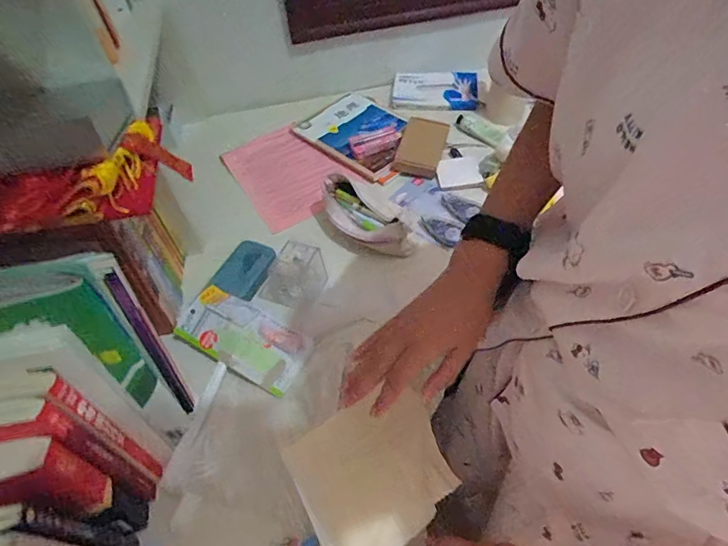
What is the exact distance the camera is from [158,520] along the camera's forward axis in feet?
1.749

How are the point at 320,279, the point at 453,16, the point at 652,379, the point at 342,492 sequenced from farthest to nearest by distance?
1. the point at 453,16
2. the point at 320,279
3. the point at 342,492
4. the point at 652,379

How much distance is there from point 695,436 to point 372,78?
98.2cm

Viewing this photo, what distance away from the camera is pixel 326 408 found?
63.4 cm

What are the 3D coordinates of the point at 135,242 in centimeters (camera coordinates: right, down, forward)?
(-29.8, -4.0, 59.8)

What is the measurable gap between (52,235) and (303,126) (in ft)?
1.964

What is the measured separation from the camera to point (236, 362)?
648 mm

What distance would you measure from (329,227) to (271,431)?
0.369 m

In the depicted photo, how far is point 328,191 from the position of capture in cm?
79.8

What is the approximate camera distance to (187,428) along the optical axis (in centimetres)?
57.8

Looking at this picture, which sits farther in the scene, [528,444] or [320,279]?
[320,279]

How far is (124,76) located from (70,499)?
2.358 feet

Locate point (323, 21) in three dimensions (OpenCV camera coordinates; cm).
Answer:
(-8.2, -51.3, 93.5)

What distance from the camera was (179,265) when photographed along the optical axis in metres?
0.770

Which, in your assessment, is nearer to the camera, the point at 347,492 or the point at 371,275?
the point at 347,492

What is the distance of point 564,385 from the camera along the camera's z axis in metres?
0.364

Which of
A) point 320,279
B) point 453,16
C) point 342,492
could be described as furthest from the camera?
point 453,16

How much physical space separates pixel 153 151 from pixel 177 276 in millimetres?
256

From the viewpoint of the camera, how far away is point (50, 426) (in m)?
0.410

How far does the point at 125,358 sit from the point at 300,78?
766 mm

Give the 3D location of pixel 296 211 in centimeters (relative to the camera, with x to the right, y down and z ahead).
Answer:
(-12.7, -11.6, 86.3)

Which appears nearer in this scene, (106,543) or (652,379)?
(652,379)

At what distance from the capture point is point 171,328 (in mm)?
703
